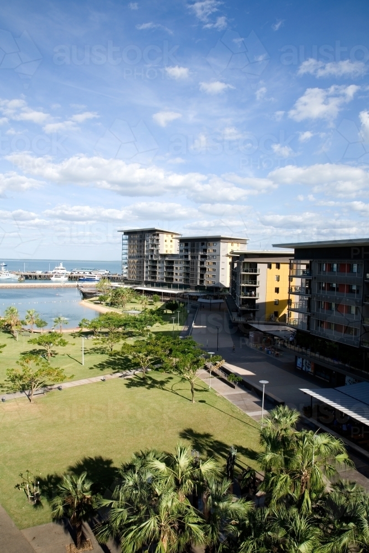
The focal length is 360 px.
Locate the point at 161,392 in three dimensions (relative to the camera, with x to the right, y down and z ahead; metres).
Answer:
(-1.67, 8.55, 26.09)

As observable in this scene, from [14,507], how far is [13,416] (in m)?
9.03

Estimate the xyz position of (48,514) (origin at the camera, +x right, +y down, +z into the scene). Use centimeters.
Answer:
(-506, 884, 1322)

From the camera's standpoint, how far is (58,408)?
75.2 ft

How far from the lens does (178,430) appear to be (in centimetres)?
1984

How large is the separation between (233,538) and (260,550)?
5.51 ft

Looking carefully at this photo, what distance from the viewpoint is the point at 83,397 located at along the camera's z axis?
2497cm

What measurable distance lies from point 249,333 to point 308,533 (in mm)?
37247

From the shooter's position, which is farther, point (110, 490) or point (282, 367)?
point (282, 367)

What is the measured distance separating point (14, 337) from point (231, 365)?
29.5 m

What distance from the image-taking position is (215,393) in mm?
26359

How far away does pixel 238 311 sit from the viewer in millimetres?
52125

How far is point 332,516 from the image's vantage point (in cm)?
1037

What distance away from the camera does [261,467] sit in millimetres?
12906

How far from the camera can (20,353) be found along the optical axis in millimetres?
37500

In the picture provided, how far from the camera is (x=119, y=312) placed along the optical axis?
2840 inches

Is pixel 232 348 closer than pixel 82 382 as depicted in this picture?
No

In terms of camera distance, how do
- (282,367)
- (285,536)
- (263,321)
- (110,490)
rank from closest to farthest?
(285,536) < (110,490) < (282,367) < (263,321)

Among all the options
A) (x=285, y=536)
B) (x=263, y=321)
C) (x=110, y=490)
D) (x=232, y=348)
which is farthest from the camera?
(x=263, y=321)

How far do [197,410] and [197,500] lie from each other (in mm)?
9444

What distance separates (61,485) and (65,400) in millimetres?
12722

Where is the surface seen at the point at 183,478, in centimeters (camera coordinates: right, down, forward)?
(-2, 651, 1144)

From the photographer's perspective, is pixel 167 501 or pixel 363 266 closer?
pixel 167 501
